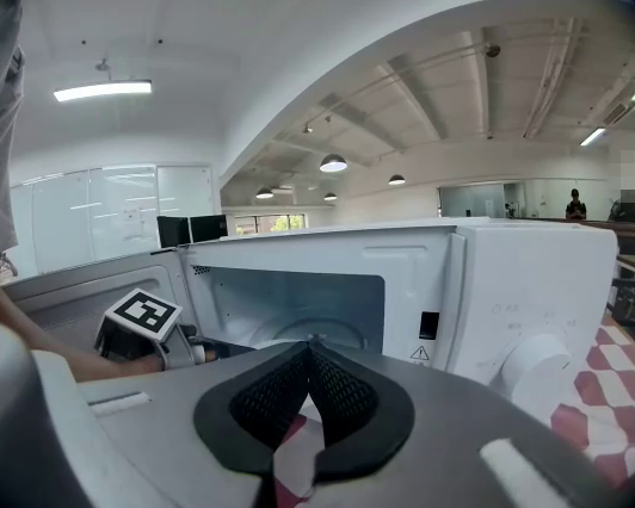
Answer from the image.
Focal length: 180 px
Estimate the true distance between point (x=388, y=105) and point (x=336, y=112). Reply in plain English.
They're about 1.11 m apart.
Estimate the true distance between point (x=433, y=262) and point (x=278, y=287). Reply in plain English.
They're about 0.41 m apart.
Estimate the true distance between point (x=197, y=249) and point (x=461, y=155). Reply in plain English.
They're about 5.45 m apart.
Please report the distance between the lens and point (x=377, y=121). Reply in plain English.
It's roughly 3.32 m from the lens.
